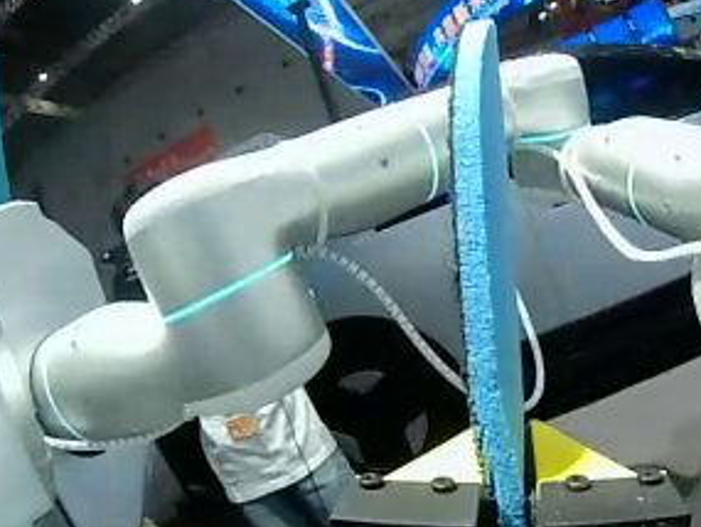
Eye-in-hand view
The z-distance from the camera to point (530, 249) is 2.50 meters.
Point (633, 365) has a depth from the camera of 2.44 meters.
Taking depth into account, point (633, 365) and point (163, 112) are 6.27 meters apart.
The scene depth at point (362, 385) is 2.85 meters.
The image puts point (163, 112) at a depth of 6.51 meters.
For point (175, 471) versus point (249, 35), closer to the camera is point (175, 471).
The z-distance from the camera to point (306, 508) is 1.45 meters.
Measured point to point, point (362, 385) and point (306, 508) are 1.42 meters apart.
